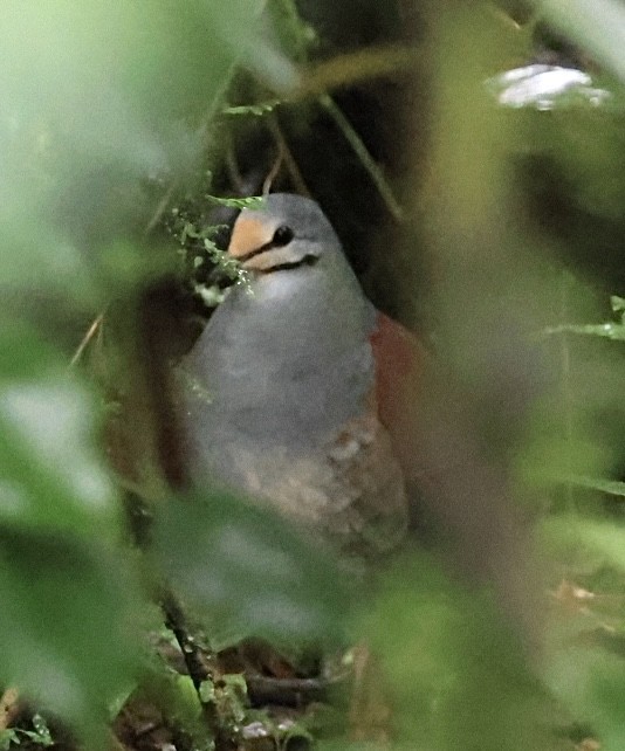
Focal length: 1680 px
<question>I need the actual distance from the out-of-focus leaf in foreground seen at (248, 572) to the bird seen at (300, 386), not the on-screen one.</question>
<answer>Approximately 9.1 in.</answer>
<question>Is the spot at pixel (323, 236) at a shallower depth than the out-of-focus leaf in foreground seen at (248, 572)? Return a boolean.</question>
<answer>False</answer>
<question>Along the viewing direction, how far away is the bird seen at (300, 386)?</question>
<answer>It's roughly 27.4 in from the lens.</answer>
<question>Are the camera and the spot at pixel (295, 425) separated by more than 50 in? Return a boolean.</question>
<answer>False</answer>
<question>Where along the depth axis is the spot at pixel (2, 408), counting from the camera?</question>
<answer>It's 15.9 in away.</answer>
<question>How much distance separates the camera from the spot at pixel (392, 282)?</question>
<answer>I'd estimate 30.2 in.</answer>
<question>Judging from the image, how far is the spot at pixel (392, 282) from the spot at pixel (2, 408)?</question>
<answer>About 15.0 in apart.</answer>
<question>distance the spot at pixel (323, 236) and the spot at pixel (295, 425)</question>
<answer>4.5 in</answer>
